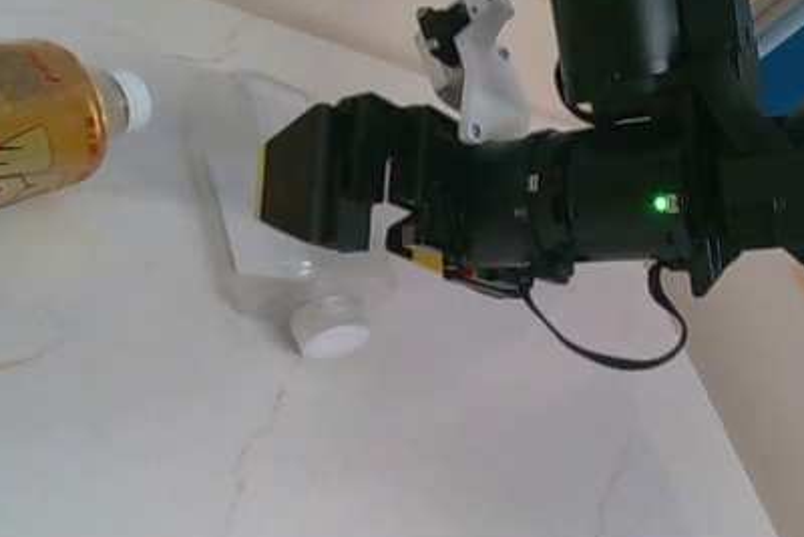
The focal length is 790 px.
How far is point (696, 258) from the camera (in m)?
0.299
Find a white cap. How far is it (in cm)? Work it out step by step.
Location: (330, 328)
Edge pixels: (296, 339), (367, 316)
Apparent size = sqrt((367 - 296)^2 + (339 - 316)^2) = 75 px
Actual size ≈ 4.2 cm
Distance from the camera = focal length * actual size / apparent size = 790 * 4.2 / 75 = 44.2 cm
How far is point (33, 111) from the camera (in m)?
0.322
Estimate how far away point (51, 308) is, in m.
0.354
